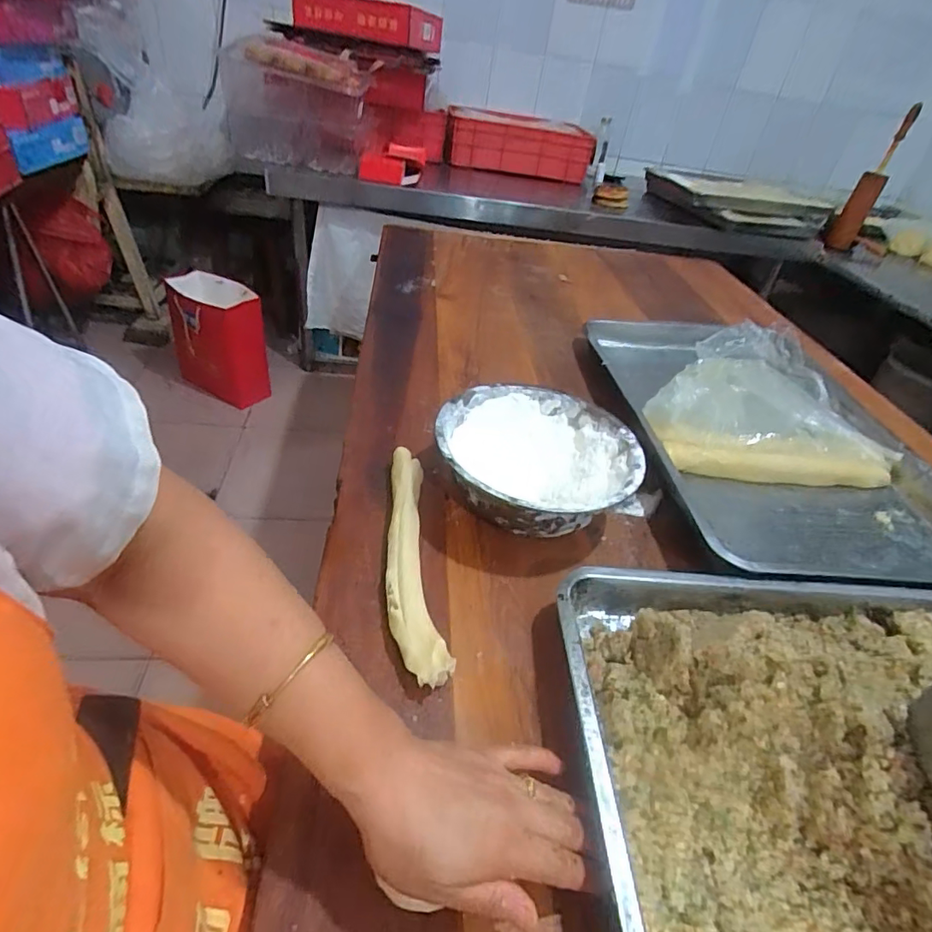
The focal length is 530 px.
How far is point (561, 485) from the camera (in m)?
0.557
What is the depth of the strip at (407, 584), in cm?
51.4
